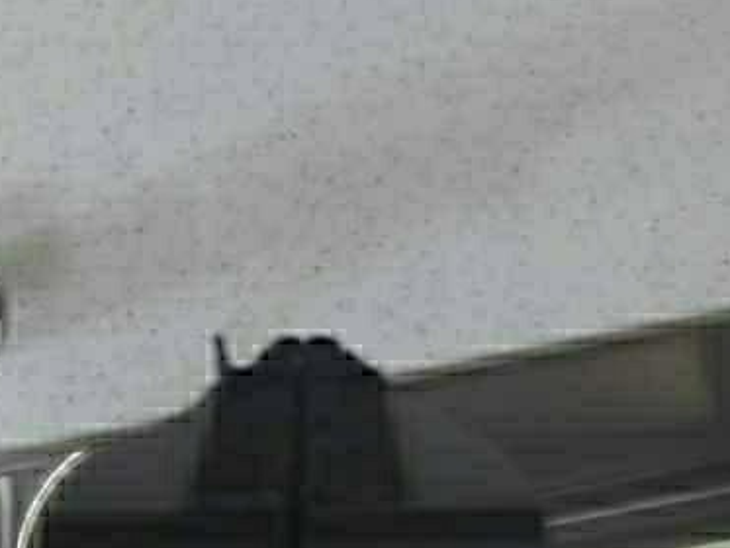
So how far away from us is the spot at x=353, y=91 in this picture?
The spot at x=353, y=91 has a depth from the camera of 451 millimeters.
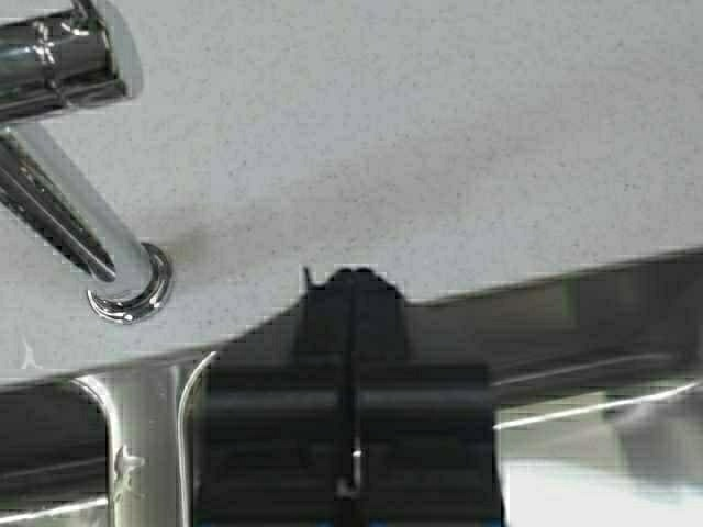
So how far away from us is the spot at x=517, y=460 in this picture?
The spot at x=517, y=460 has a depth from the camera of 538 millimeters.
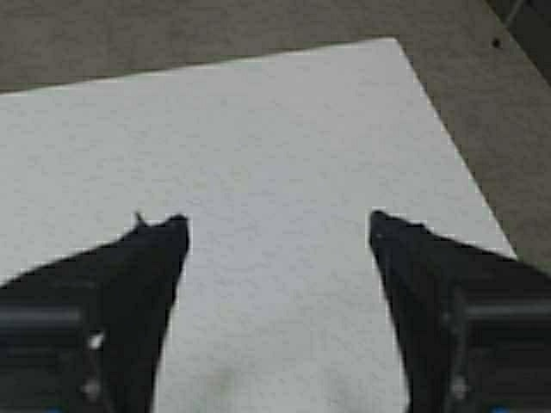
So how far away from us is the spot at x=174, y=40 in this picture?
The spot at x=174, y=40 has a depth from the camera of 1771 millimeters.
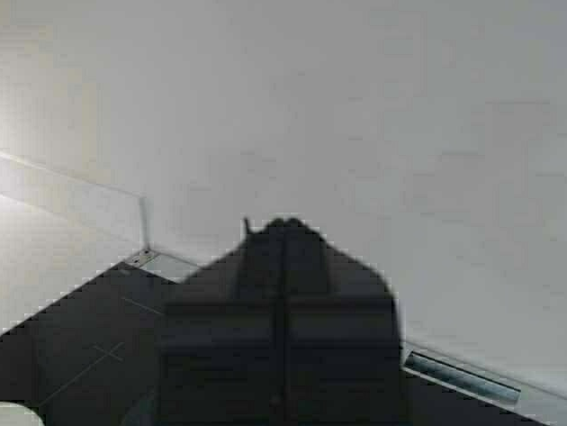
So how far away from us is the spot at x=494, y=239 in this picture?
The spot at x=494, y=239 has a depth from the camera of 678 millimeters.
